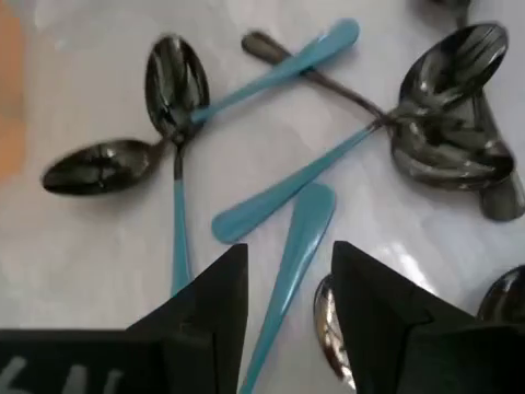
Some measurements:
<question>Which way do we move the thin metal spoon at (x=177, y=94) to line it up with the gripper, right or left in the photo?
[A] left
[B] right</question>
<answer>[B]</answer>
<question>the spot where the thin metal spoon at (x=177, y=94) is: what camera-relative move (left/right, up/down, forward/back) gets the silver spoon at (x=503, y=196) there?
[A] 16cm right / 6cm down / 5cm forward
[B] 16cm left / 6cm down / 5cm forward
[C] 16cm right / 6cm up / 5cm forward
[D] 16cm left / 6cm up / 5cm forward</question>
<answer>[D]</answer>
